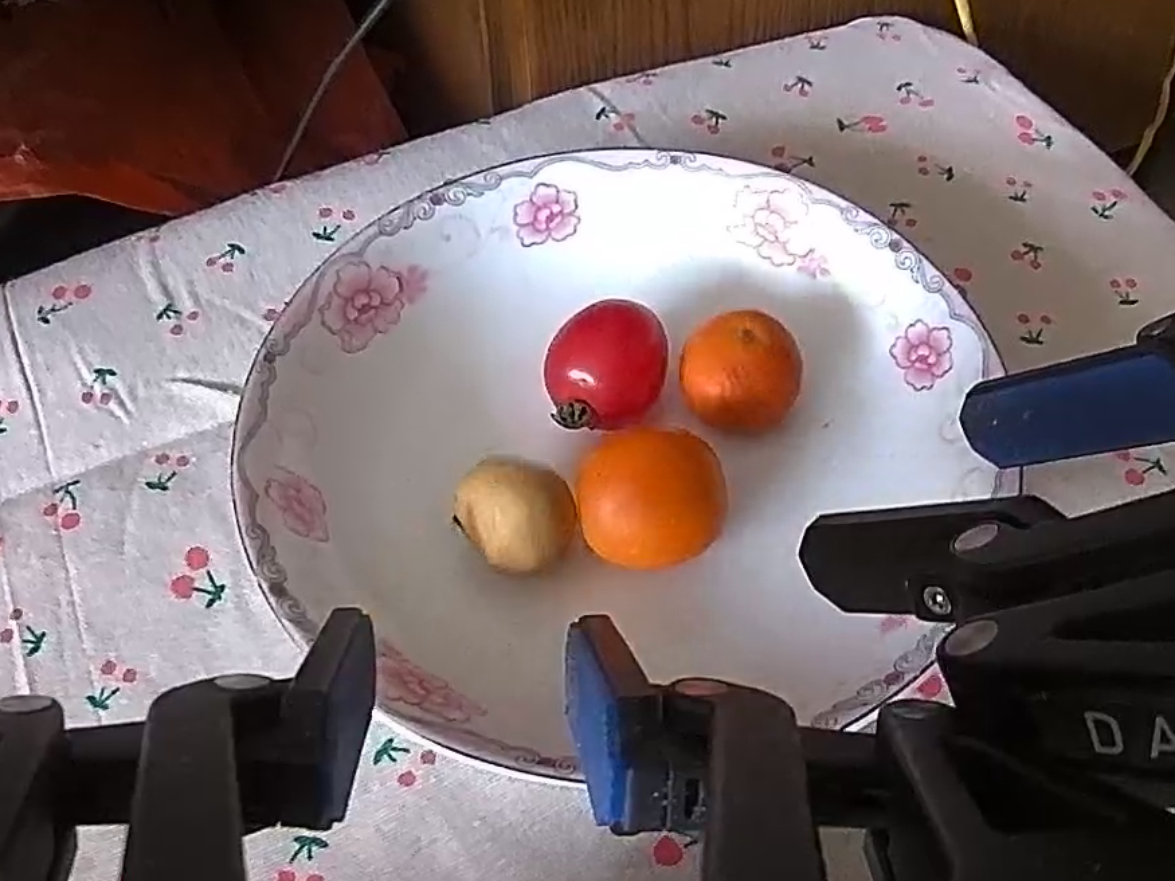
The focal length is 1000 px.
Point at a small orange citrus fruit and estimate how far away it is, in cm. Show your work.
Position in the image: (647, 486)
Edges: (576, 498), (727, 498)
Size in the image = 727 - 576 = 151 px
Actual size ≈ 3.3 cm
Depth = focal length × actual size / size in the image = 1000 × 3.3 / 151 = 21.9 cm
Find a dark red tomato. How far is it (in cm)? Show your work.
Position in the image: (610, 347)
Edges: (544, 364), (666, 364)
Size in the image = 666 - 544 = 122 px
Actual size ≈ 3.0 cm
Depth = focal length × actual size / size in the image = 1000 × 3.0 / 122 = 24.6 cm
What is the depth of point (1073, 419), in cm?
16.0
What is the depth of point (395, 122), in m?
0.42
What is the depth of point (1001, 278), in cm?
27.6
